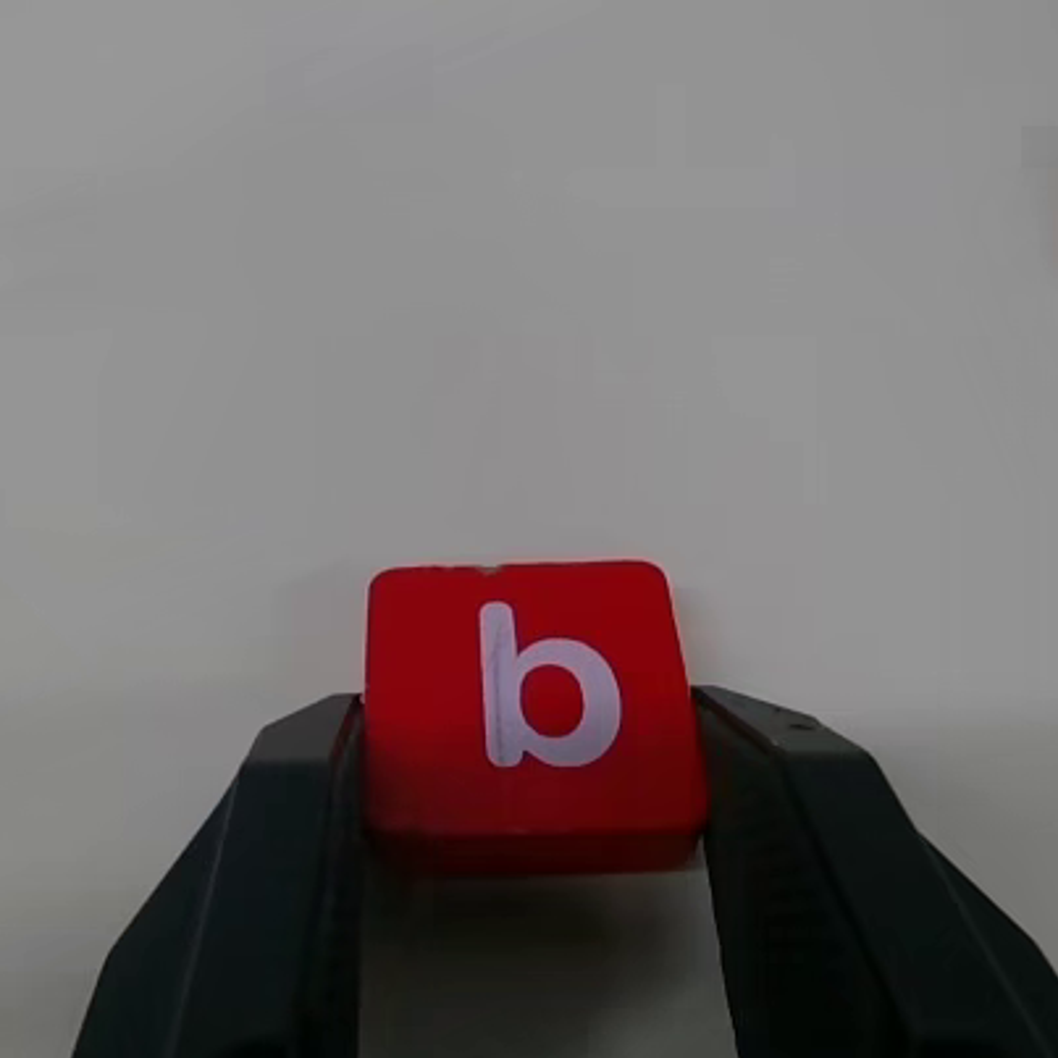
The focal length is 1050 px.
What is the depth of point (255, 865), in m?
0.069
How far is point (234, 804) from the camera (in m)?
0.073
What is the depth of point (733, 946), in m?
0.084
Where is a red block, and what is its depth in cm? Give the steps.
Location: (529, 715)
Edge pixels: (365, 724), (693, 714)
Apparent span = sqrt((693 - 365)^2 + (724 - 714)^2) = 328 px
Actual span: about 3.0 cm
Distance from the camera = focal length * actual span / apparent span = 1050 * 3.0 / 328 = 9.6 cm
